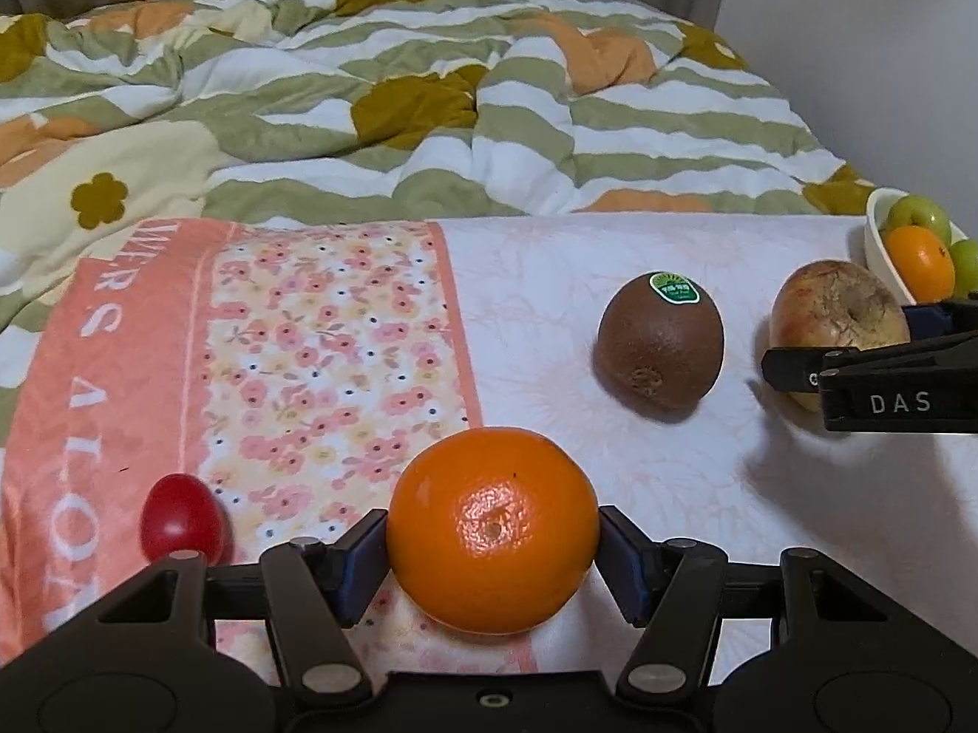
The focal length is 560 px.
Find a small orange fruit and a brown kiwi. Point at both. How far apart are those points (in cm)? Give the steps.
Small orange fruit: at (494, 519), depth ≈ 12.7 cm
Brown kiwi: at (658, 349), depth ≈ 20.1 cm
Difference across the image ≈ 7.7 cm
Depth difference = 20.1 - 12.7 = 7.4 cm
Total distance = sqrt(difference across the image^2 + depth difference^2) = sqrt(7.7^2 + 7.4^2) = 10.7 cm
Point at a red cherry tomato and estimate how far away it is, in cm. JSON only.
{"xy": [182, 512], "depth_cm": 15.2}
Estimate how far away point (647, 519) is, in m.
0.201
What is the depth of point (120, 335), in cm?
19.4
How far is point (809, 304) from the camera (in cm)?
20.9
